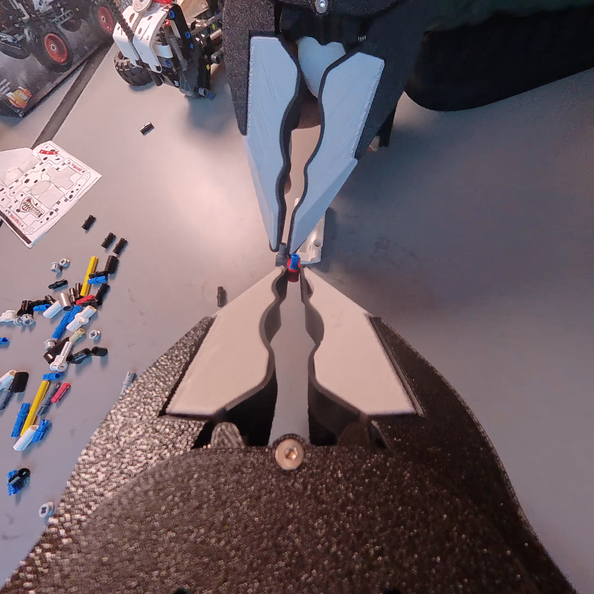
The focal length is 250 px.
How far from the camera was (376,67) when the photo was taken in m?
0.115

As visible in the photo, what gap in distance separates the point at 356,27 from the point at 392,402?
0.155m

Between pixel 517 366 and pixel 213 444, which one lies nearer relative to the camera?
pixel 213 444

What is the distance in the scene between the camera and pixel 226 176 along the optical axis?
0.792 feet

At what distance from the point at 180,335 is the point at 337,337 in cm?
15.0

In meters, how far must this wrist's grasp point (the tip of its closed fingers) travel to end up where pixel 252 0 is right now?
0.128

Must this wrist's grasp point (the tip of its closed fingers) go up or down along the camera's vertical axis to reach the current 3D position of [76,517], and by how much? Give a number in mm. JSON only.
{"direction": "down", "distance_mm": 55}

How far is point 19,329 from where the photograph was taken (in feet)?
0.753

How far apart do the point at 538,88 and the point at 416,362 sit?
0.900 ft

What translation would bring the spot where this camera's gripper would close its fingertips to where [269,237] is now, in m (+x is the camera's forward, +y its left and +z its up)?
(0.004, 0.017, 0.023)

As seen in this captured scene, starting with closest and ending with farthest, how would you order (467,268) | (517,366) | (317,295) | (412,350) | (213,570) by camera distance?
(213,570)
(412,350)
(317,295)
(517,366)
(467,268)

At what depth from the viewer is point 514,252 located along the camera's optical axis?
0.164 m

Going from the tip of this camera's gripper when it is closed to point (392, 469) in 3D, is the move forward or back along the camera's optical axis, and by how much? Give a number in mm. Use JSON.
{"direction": "back", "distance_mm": 103}

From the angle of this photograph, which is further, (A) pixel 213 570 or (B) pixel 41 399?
(B) pixel 41 399

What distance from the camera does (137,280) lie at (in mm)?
221

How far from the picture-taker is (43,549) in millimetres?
45

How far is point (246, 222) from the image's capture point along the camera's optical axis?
8.58 inches

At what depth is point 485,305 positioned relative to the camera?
15.7 cm

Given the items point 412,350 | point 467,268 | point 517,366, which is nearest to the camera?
point 412,350

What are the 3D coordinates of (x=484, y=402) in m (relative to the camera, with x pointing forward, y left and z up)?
(0.140, -0.105, -0.059)

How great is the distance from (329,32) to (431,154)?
12.5cm

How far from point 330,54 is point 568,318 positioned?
0.199 metres

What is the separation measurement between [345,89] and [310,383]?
0.440ft

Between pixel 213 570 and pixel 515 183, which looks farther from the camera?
pixel 515 183

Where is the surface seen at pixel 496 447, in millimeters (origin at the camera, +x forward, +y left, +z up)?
(133, -106, -80)

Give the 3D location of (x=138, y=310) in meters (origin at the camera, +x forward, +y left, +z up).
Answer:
(0.210, 0.134, -0.011)

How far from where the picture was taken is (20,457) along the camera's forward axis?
0.187 metres
